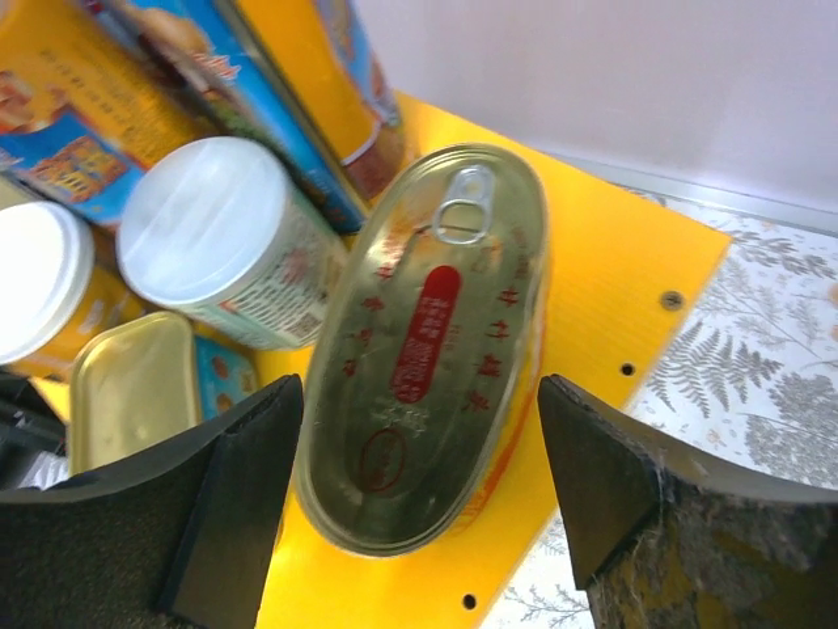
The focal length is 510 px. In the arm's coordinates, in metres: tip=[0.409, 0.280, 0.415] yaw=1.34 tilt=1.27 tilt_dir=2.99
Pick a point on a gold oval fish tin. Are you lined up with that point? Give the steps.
Gold oval fish tin: pixel (426, 361)
Where the gripper would land, going straight down: (436, 398)
Offset right in the picture ≈ -0.003 m
Offset up in the picture ≈ 0.013 m
Picture right, in the arm's axes = (cos(yaw), sin(yaw)) = (cos(1.34), sin(1.34)) = (0.229, 0.973)
Picture up, in the arm's axes = (-sin(yaw), cos(yaw)) = (-0.973, 0.229)
Move = offset right × picture right + offset up × picture up = -0.003 × (0.229, 0.973) + 0.013 × (-0.973, 0.229) = (-0.013, 0.000) m
New position = tip + move = (0.409, 0.280) + (-0.013, 0.000) = (0.396, 0.280) m
Distance to move = √((-0.013)² + 0.000²) = 0.013 m
Lined up (within 0.02 m)? 0.013 < 0.02, so yes
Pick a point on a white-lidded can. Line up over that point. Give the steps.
White-lidded can: pixel (223, 243)
Where the gripper would land, going straight down: (436, 398)
Offset right in the picture ≈ -0.067 m
Offset up in the picture ≈ 0.051 m
Picture right, in the arm's axes = (cos(yaw), sin(yaw)) = (cos(1.34), sin(1.34)) = (0.229, 0.973)
Picture up, in the arm's axes = (-sin(yaw), cos(yaw)) = (-0.973, 0.229)
Move = offset right × picture right + offset up × picture up = -0.067 × (0.229, 0.973) + 0.051 × (-0.973, 0.229) = (-0.065, -0.054) m
New position = tip + move = (0.409, 0.280) + (-0.065, -0.054) = (0.344, 0.226) m
Distance to move = √((-0.065)² + (-0.054)²) = 0.085 m
Already lined up (within 0.02 m)? 0.085 ≥ 0.02, so no
